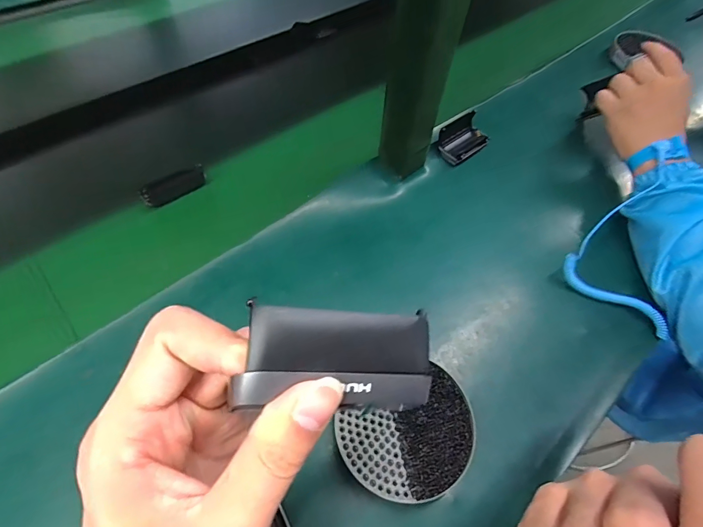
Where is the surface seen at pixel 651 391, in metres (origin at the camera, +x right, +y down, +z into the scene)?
(0.445, 0.190, 0.582)

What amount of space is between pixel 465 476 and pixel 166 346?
290 mm

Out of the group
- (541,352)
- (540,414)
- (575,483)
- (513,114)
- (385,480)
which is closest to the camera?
(575,483)

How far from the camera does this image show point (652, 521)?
0.439 feet

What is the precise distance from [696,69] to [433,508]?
2.601 feet

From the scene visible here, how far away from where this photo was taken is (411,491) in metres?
0.304

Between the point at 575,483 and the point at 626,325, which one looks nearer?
the point at 575,483

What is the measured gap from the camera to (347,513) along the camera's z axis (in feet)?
1.030

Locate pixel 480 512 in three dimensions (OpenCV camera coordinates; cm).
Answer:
(10.2, 19.7, 31.1)

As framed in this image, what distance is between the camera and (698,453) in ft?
0.451

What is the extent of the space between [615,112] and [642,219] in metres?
0.145

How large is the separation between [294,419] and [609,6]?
54.98 inches

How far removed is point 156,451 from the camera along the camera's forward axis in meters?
0.128

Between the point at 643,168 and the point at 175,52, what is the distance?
0.978 meters

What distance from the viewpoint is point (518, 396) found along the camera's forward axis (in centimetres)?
36.2

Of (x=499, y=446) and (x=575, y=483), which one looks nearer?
(x=575, y=483)

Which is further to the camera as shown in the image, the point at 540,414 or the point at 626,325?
the point at 626,325

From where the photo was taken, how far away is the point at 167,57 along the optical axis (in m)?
0.933

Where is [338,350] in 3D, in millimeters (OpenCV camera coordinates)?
(-5, 31, 139)

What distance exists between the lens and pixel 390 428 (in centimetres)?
32.8

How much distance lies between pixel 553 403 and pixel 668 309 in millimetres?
167

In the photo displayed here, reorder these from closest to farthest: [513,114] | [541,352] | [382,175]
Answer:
[541,352] < [382,175] < [513,114]

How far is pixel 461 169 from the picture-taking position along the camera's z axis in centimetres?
51.3
